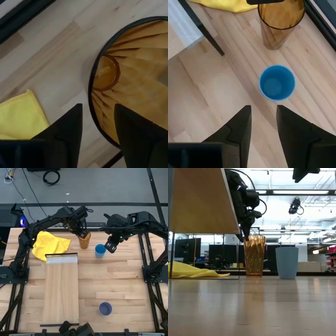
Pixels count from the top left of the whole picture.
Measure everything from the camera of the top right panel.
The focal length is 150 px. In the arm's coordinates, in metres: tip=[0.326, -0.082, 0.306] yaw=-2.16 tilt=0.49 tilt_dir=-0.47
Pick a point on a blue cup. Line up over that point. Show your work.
Blue cup: pixel (277, 83)
Going straight down, the gripper lands at: (262, 105)
Error right in the image ≈ 0.042 m
Error up in the image ≈ 0.063 m
Image right, in the arm's axes = (cos(yaw), sin(yaw)) = (cos(-2.16), sin(-2.16)) = (-0.556, -0.831)
Image up, in the arm's axes = (-sin(yaw), cos(yaw)) = (0.831, -0.556)
Move = error right × image right + error up × image up = 0.042 × (-0.556, -0.831) + 0.063 × (0.831, -0.556) = (0.029, -0.070) m
Goal = tip + move = (0.326, -0.082) + (0.029, -0.070) = (0.355, -0.152) m
Distance to move = √(0.029² + (-0.070)²) = 0.076 m
Already lined up (within 0.02 m)? 0.076 ≥ 0.02, so no
